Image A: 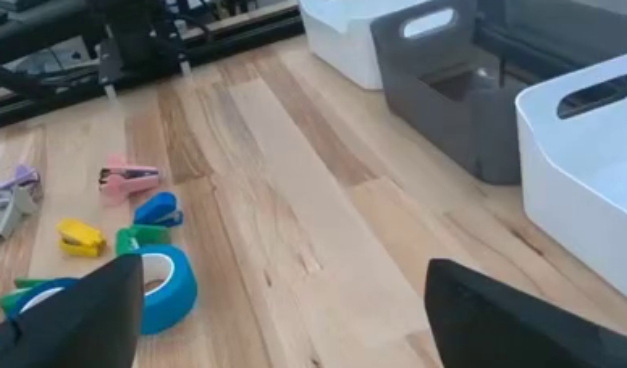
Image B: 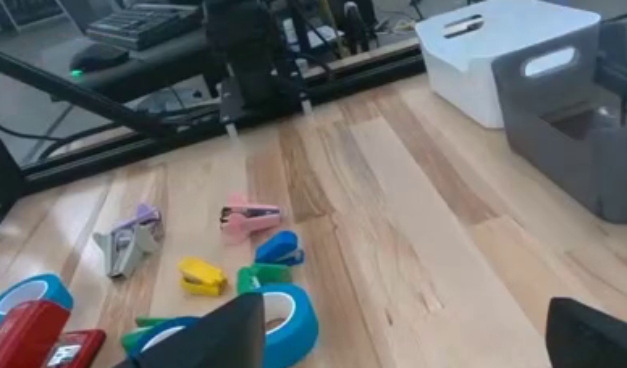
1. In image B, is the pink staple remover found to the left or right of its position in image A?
right
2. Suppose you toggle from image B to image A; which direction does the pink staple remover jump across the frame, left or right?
left
